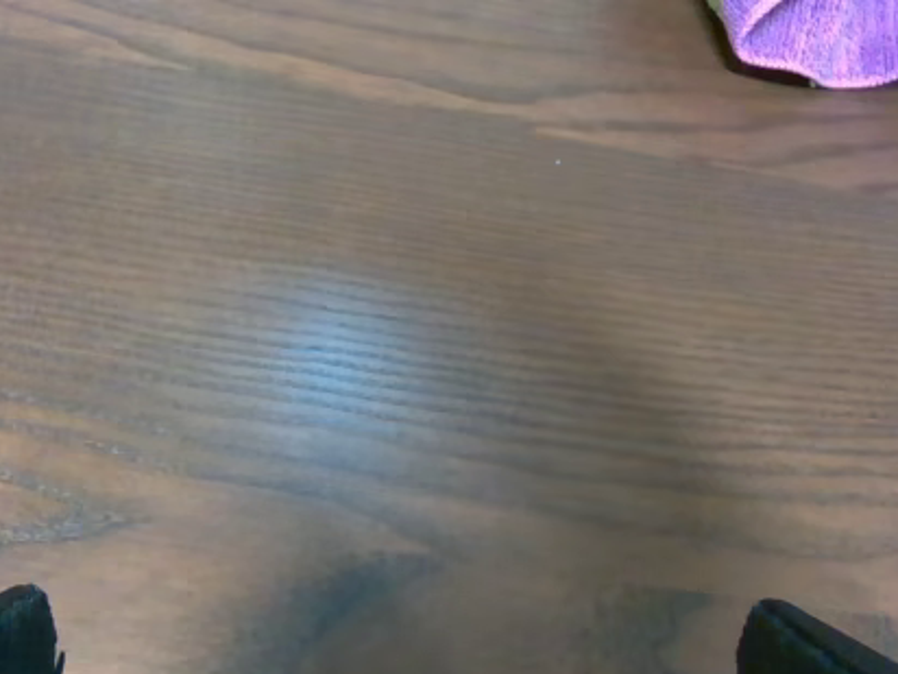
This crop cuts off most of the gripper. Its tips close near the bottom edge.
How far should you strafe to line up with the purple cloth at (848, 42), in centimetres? Close to 20.0 centimetres to the right.
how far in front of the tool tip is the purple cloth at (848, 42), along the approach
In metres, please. Around 0.274 metres to go.
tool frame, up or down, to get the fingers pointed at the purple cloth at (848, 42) Go up.
